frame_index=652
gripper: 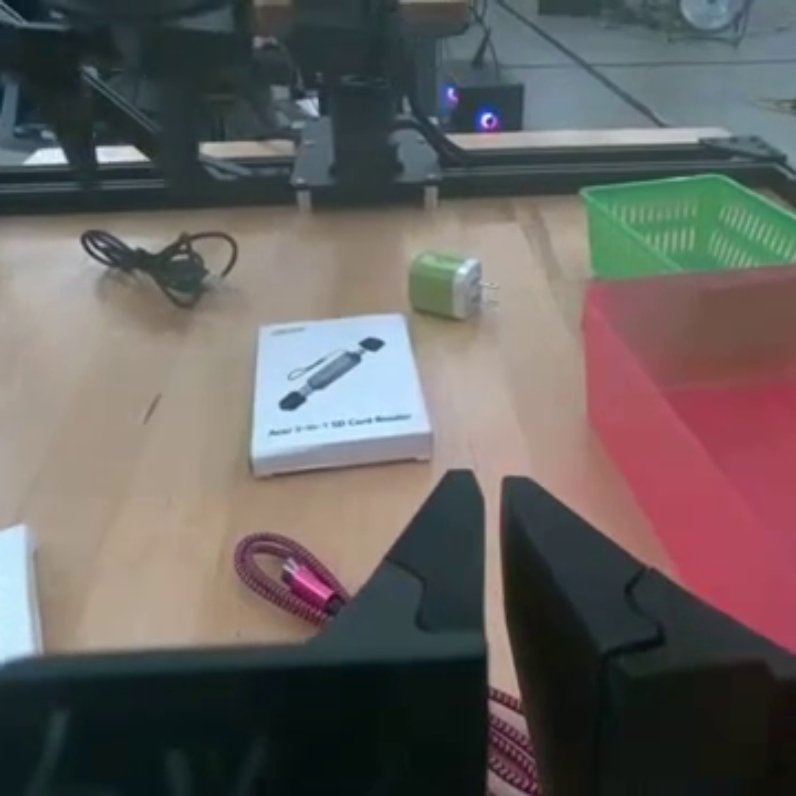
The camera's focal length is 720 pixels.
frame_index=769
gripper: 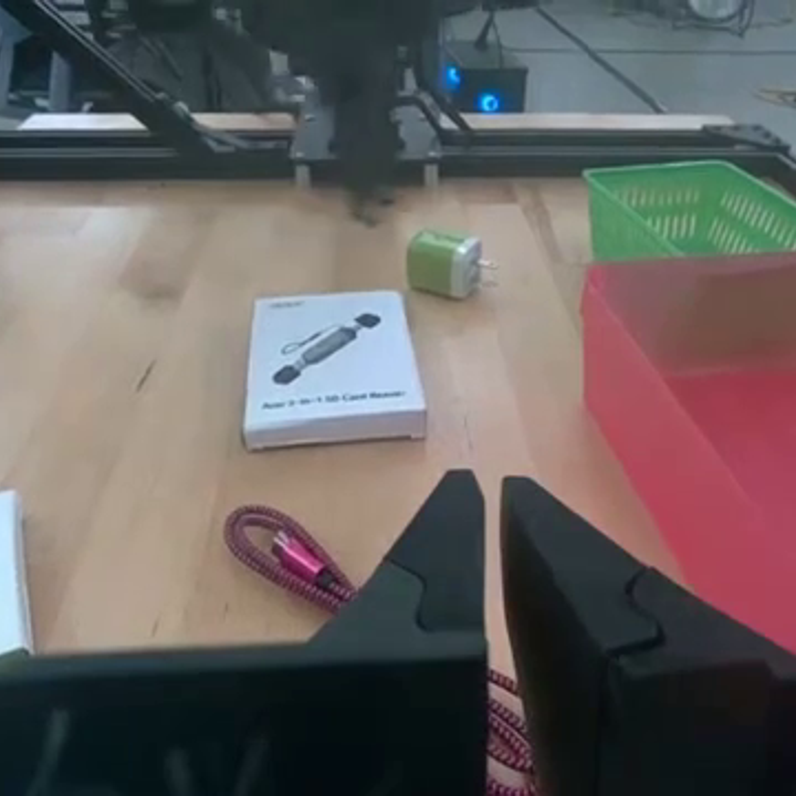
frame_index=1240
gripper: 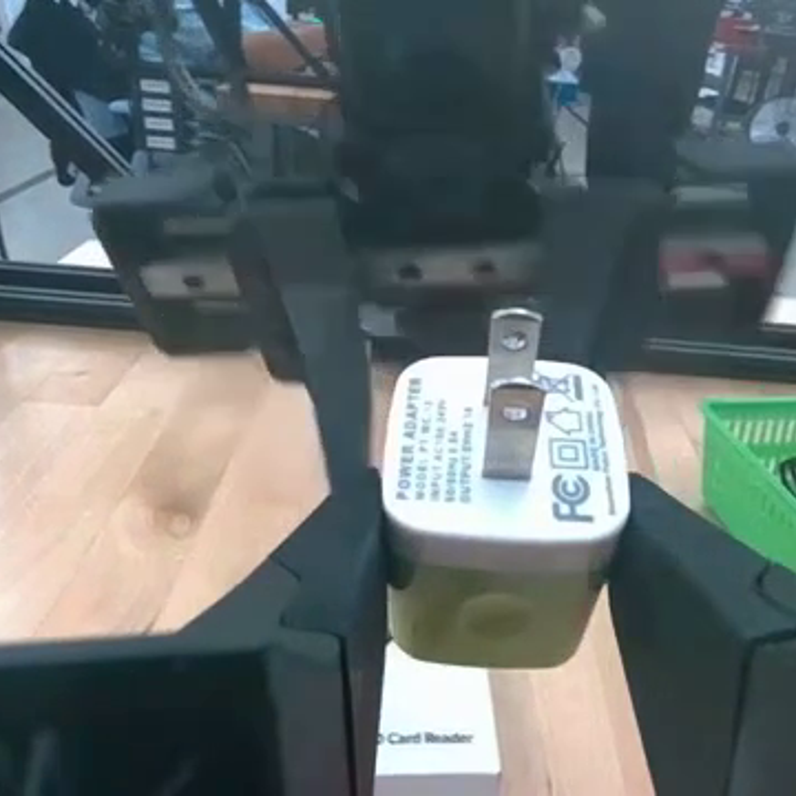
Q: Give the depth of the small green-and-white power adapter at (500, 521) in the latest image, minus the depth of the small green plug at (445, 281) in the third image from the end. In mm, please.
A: -356 mm
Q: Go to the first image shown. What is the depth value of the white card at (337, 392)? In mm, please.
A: Around 363 mm
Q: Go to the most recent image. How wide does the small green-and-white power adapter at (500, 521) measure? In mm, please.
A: Around 31 mm
